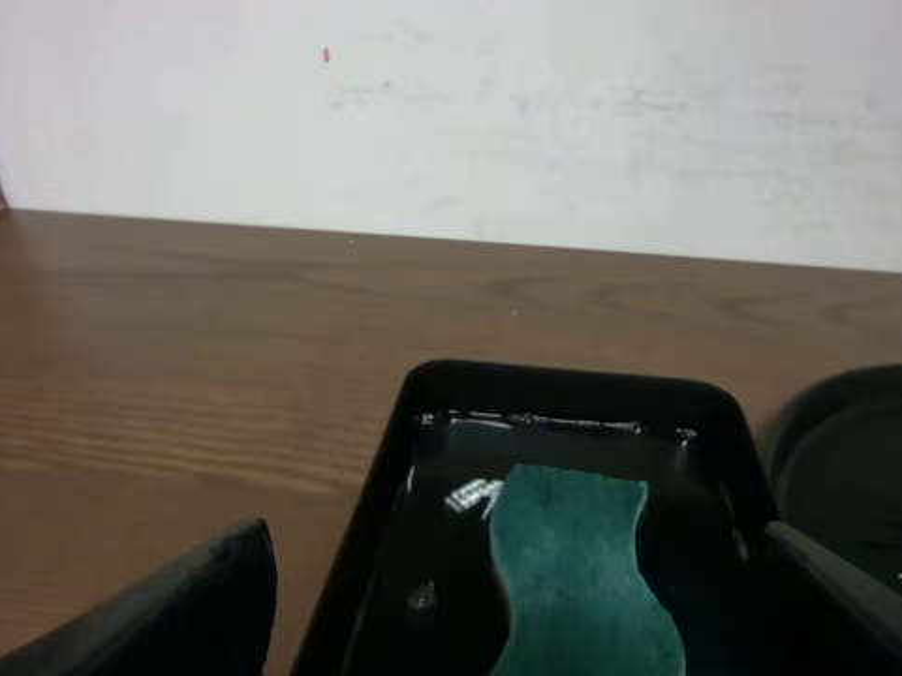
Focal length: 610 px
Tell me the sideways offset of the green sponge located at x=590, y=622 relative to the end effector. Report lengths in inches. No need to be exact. Right 1 inch
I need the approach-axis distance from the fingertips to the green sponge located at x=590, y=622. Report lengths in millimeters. About 89 millimeters
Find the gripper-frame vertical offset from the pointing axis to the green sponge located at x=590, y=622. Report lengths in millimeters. Down 126 millimeters
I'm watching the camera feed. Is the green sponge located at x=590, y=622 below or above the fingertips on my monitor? Below
